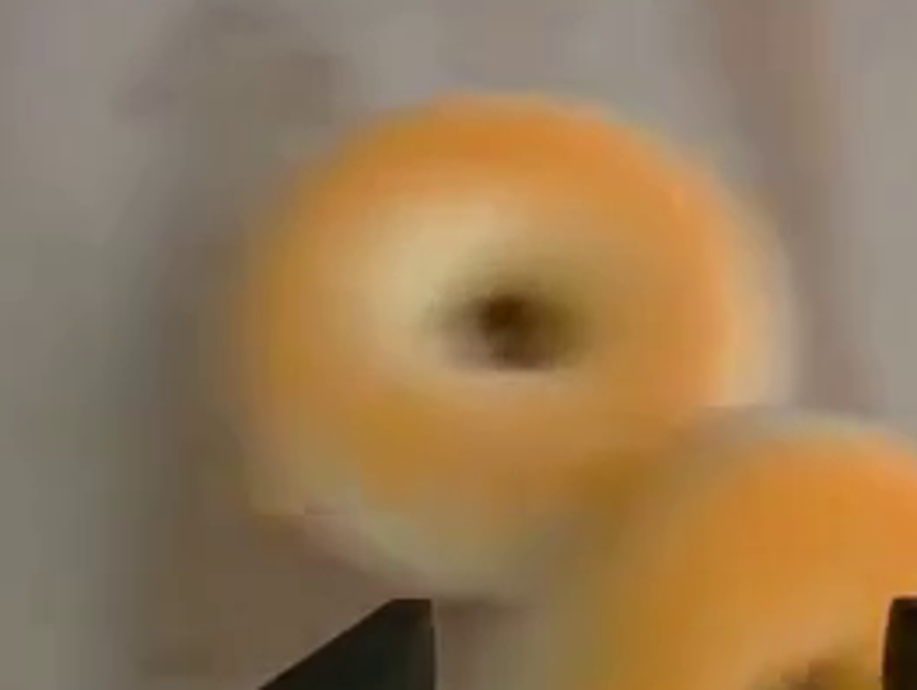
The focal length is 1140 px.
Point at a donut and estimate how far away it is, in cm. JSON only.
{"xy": [509, 302], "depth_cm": 17.5}
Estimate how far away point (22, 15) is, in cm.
20.4
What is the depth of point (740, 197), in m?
0.212
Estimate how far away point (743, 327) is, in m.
0.171
